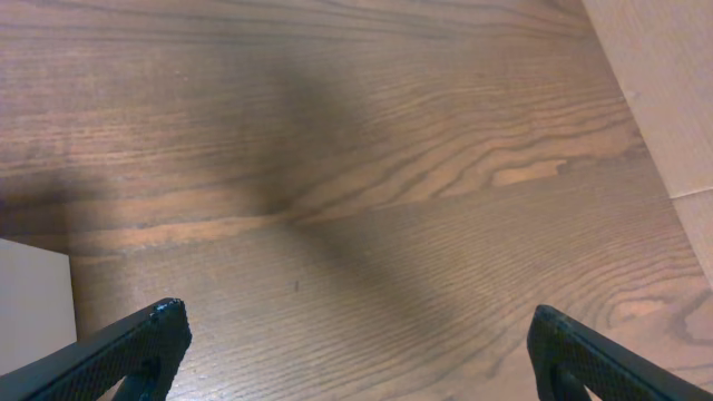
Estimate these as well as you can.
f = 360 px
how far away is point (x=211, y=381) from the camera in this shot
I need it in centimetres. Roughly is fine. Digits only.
27
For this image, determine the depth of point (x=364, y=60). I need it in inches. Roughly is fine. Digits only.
16
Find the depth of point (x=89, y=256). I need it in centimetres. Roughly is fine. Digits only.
27
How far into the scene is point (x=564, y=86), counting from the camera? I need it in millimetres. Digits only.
486
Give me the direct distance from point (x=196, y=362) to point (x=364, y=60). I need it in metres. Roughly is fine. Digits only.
0.33
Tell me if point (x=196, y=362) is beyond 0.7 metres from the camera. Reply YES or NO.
NO.
